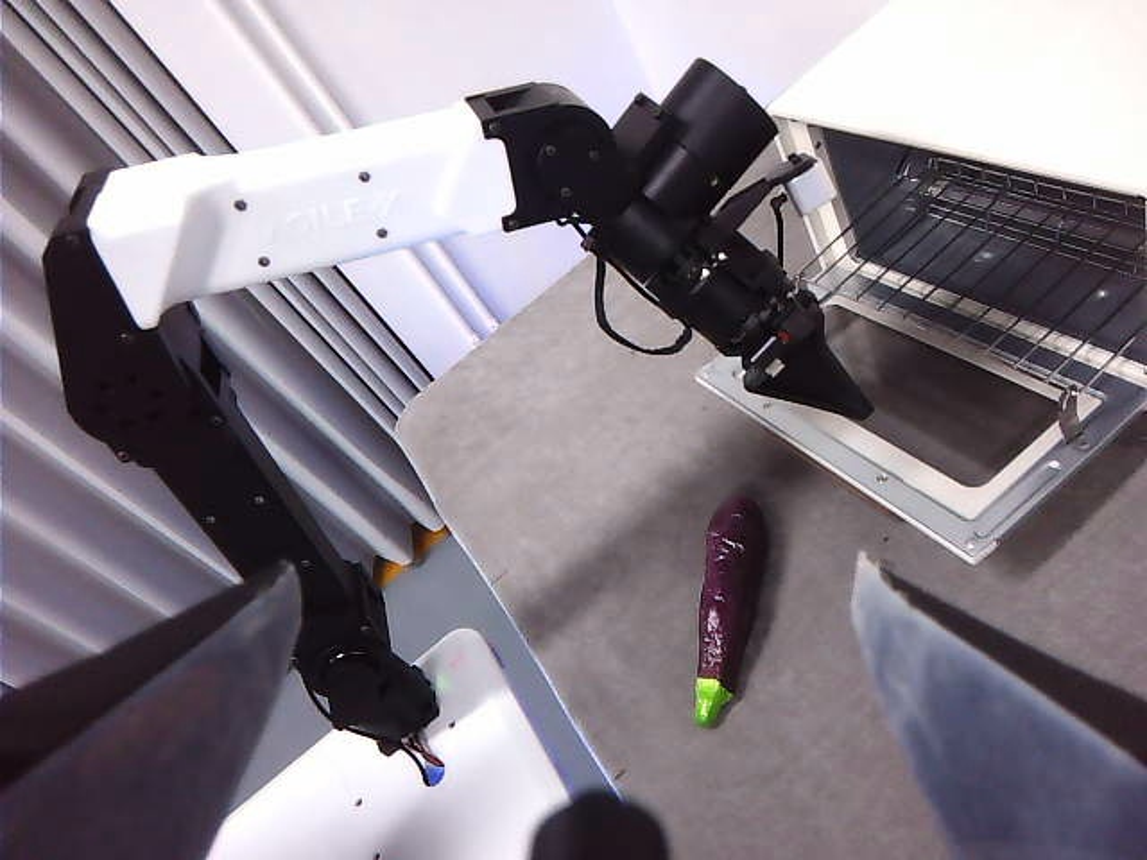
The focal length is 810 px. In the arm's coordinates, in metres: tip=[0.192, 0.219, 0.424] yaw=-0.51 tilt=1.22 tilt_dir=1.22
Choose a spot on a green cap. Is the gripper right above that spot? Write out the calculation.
Green cap: at (714, 697)
Spot straight below the gripper: below the picture
Error right in the picture ~ -0.069 m
Error up in the picture ~ 0.189 m
Picture right, in the arm's axes = (cos(yaw), sin(yaw)) = (cos(-0.51), sin(-0.51)) = (0.873, -0.488)
Picture up, in the arm's axes = (-sin(yaw), cos(yaw)) = (0.488, 0.873)
Move = error right * picture right + error up * picture up = -0.069 * (0.873, -0.488) + 0.189 * (0.488, 0.873) = (0.032, 0.199) m
Goal = tip + move = (0.192, 0.219) + (0.032, 0.199) = (0.224, 0.418) m
Length of the move = sqrt(0.032**2 + 0.199**2) = 0.202 m
Lined up (within 0.02 m)? 0.202 >= 0.02, so no
